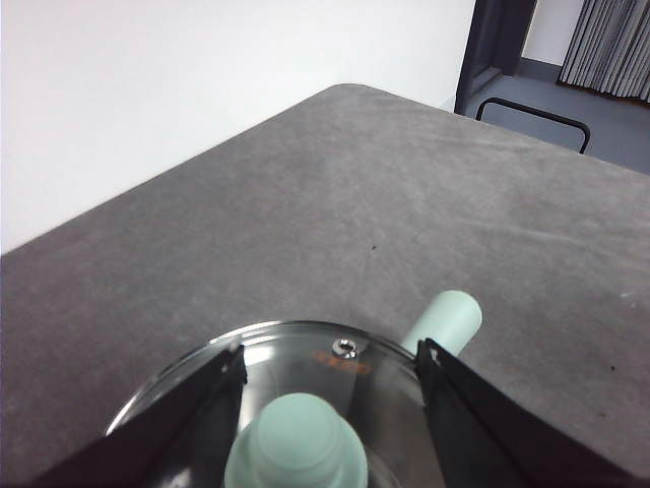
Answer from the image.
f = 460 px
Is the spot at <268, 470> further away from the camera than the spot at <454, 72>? no
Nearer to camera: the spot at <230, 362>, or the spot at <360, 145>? the spot at <230, 362>
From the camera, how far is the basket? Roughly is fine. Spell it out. not in this picture
